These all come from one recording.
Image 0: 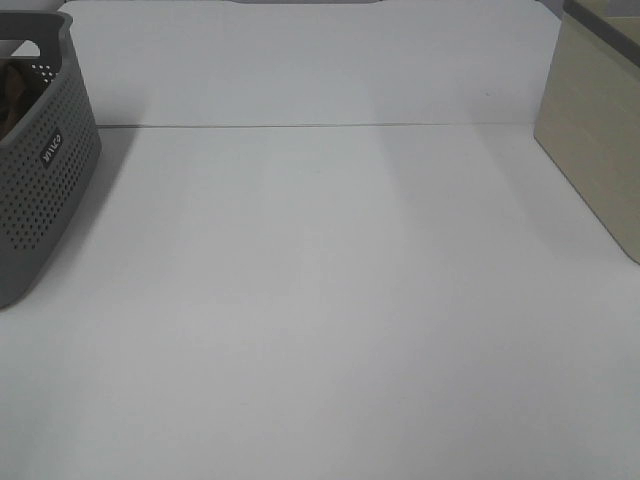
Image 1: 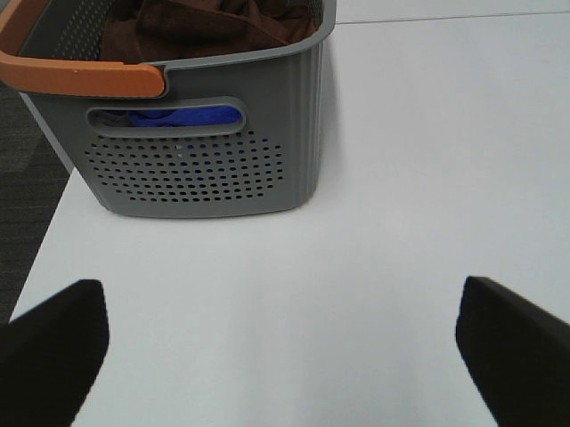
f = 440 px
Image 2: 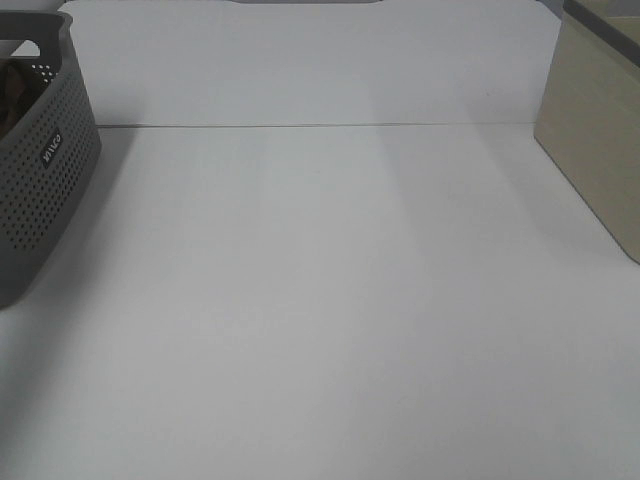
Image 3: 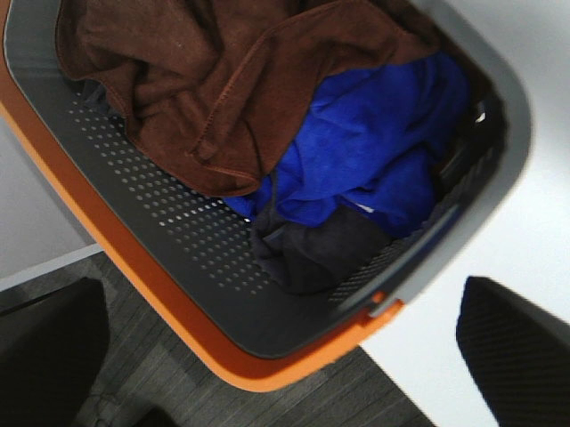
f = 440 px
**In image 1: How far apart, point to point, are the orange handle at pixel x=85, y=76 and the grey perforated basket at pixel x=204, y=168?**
Best guess: 4.8 in.

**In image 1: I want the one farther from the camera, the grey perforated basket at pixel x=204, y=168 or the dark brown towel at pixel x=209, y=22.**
It would be the dark brown towel.

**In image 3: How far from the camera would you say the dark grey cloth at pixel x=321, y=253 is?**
14.9 in from the camera.

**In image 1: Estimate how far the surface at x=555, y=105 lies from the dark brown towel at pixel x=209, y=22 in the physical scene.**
It comes to 16.5 in.

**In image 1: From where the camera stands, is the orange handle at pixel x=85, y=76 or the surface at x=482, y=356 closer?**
The nearer one is the surface at x=482, y=356.

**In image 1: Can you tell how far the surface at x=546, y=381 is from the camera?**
It's roughly 3.4 in from the lens.

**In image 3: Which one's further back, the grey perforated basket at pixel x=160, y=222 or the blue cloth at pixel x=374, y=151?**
It would be the grey perforated basket.

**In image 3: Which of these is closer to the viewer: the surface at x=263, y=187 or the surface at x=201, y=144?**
The surface at x=201, y=144 is nearer the lens.

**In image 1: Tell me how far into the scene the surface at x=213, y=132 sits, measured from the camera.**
About 13.7 in from the camera.

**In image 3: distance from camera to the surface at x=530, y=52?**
I'd estimate 13.6 in.

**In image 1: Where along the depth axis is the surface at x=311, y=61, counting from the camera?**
I'd estimate 12.5 in.

